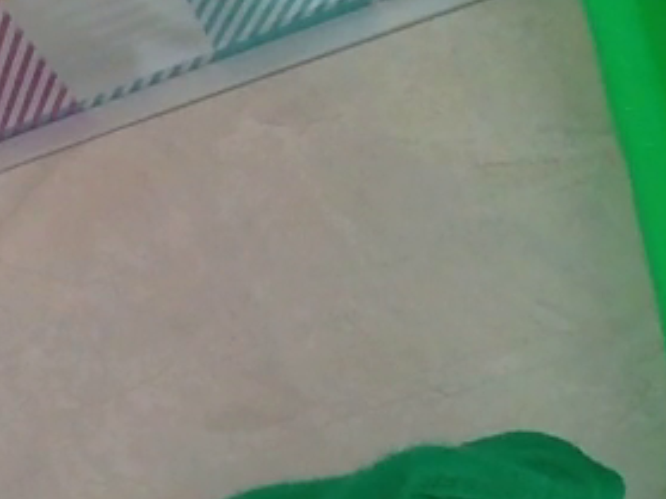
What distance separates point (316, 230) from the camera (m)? Maybe 0.452 m.
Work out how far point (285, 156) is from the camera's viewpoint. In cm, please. Roughly 47.7 cm.
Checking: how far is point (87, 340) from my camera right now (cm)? Looks like 45.6 cm.
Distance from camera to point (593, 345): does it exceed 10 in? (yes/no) yes
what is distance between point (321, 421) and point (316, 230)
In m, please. Roughly 0.095 m.
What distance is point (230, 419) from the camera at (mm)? I'd say 417 mm.
